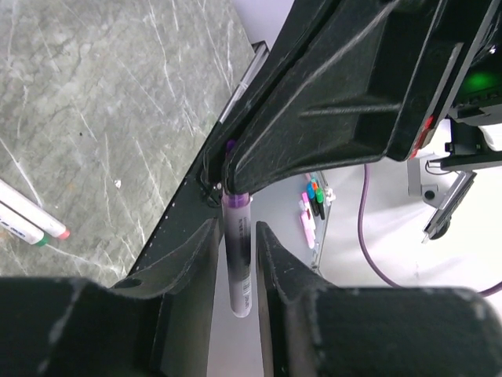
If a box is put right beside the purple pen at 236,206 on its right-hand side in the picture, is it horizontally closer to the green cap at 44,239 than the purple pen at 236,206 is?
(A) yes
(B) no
(B)
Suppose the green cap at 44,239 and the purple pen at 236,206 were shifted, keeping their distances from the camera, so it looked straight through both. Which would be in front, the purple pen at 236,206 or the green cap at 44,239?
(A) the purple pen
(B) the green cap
(A)
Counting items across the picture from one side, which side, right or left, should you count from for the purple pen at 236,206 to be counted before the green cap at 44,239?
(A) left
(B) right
(B)
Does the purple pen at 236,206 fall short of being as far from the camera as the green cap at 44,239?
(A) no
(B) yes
(B)
